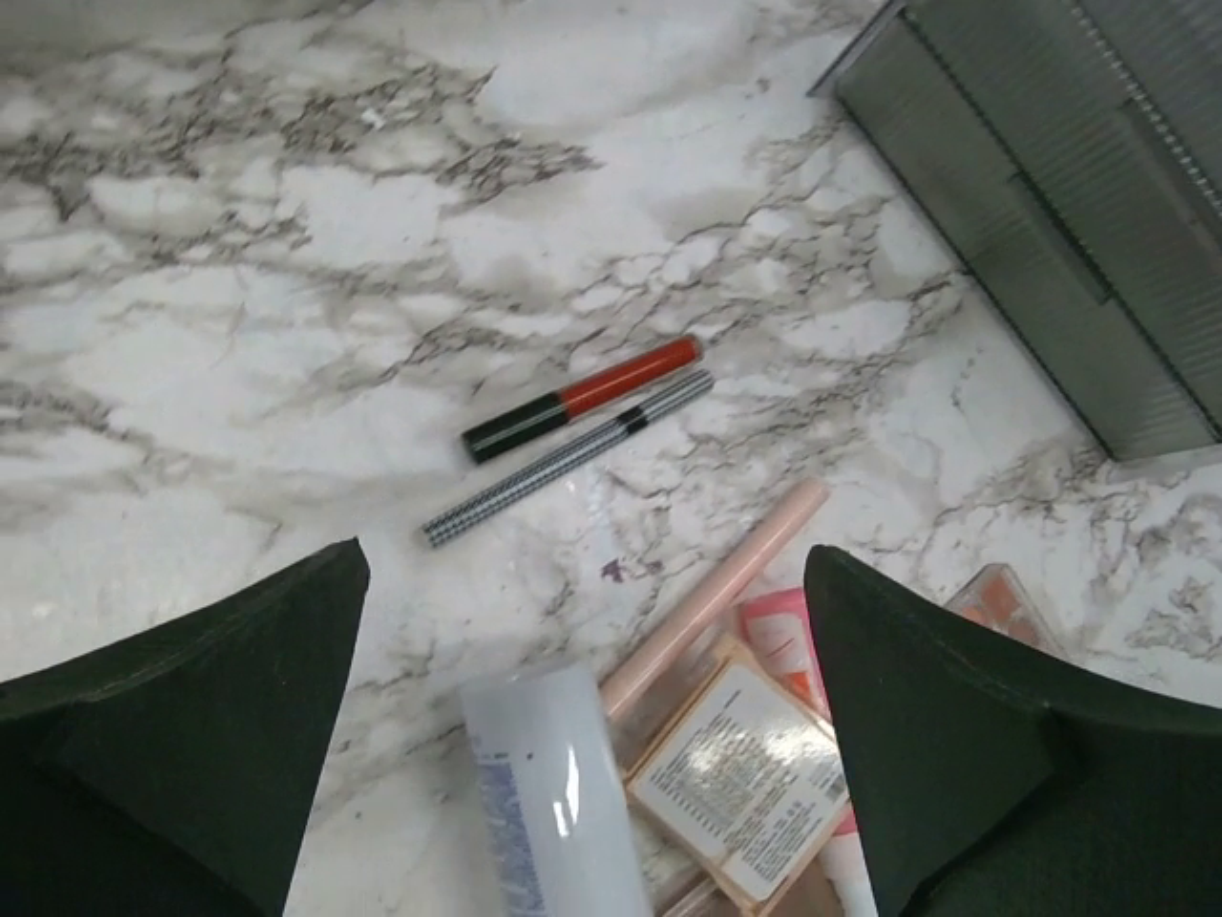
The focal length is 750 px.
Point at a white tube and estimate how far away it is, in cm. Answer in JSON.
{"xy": [537, 725], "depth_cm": 22.5}
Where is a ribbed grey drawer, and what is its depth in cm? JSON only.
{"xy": [905, 104], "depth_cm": 33.8}
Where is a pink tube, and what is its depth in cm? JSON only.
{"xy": [791, 514], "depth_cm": 30.5}
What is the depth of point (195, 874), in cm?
8.9
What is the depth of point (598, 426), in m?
0.286
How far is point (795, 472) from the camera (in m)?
0.320
